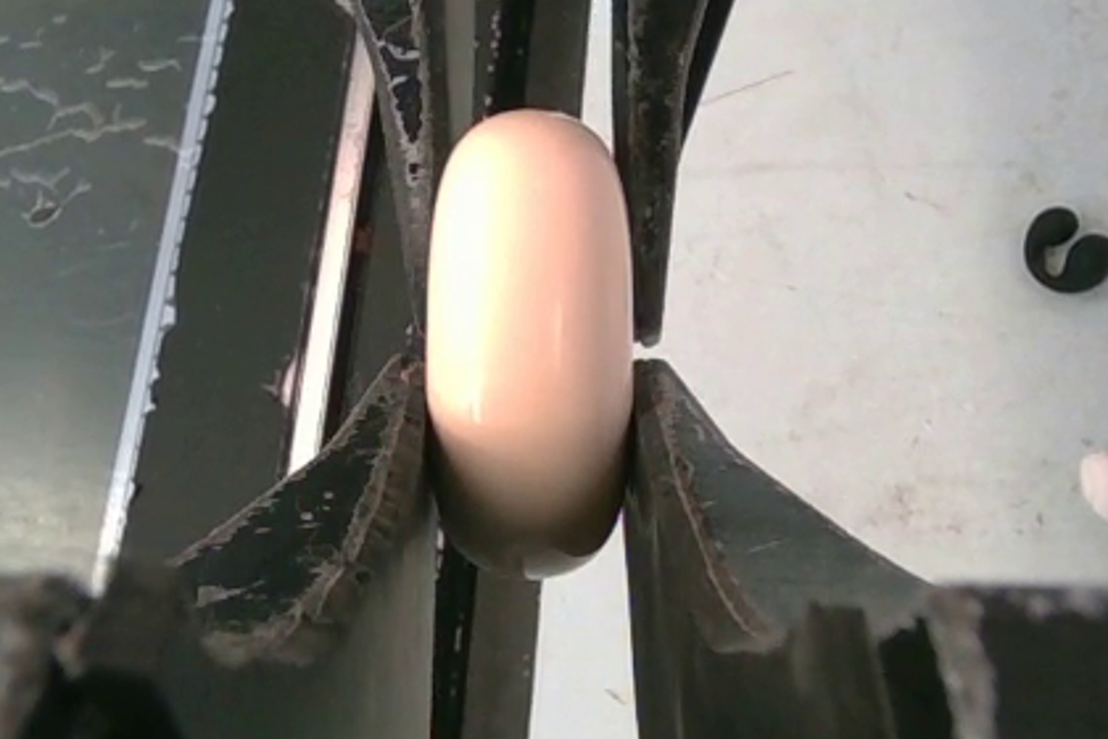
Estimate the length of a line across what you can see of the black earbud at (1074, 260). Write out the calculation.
Physical size ≈ 2.5 cm
Edge pixels: (1030, 228), (1102, 281)
Size in the image = √((1102 - 1030)² + (281 - 228)²) = 89 px
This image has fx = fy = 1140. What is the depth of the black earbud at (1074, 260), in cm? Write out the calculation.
Distance = focal length × physical size / size in the image = 1140 × 2.5 / 89 = 32.0 cm
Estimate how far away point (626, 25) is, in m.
0.134
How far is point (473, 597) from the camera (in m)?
0.362
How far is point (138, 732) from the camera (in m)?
0.044
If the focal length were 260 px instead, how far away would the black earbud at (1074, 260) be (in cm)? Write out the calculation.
Distance = focal length × physical size / size in the image = 260 × 2.5 / 89 = 7.3 cm
